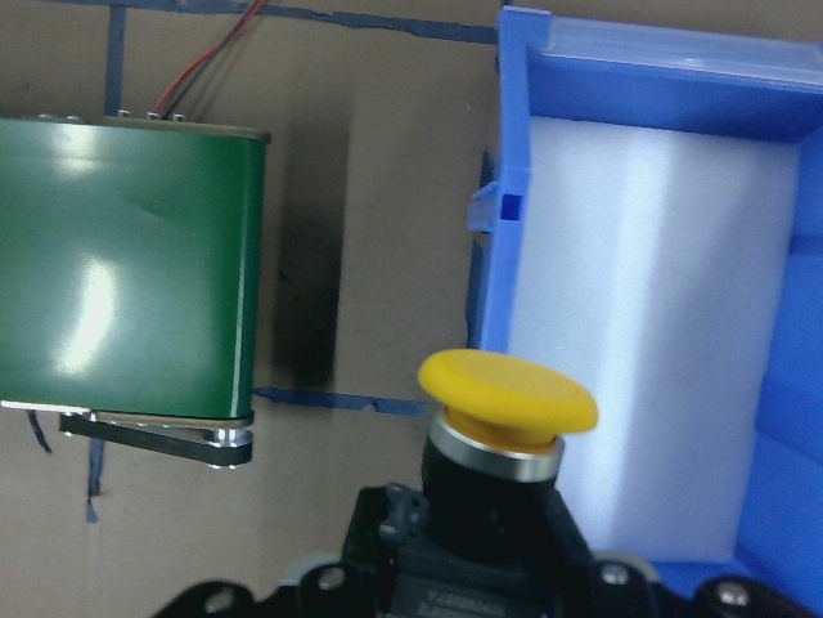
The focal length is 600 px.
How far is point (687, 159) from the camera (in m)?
0.351
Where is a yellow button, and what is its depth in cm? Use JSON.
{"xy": [507, 402], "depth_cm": 14.0}
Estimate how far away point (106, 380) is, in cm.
32.1
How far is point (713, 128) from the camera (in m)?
0.342
